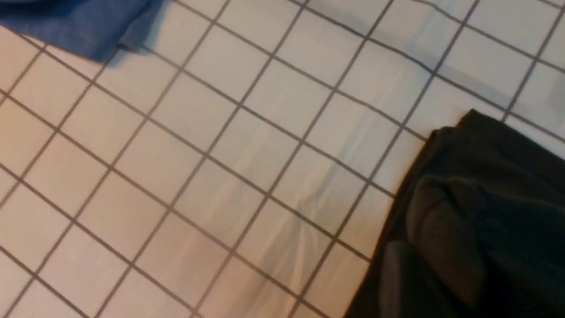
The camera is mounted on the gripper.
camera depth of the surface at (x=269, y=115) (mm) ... 254
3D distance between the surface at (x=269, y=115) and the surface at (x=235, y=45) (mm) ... 57
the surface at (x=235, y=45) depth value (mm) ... 269
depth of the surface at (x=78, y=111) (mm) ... 268
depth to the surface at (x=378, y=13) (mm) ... 267
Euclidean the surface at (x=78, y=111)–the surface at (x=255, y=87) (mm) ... 119
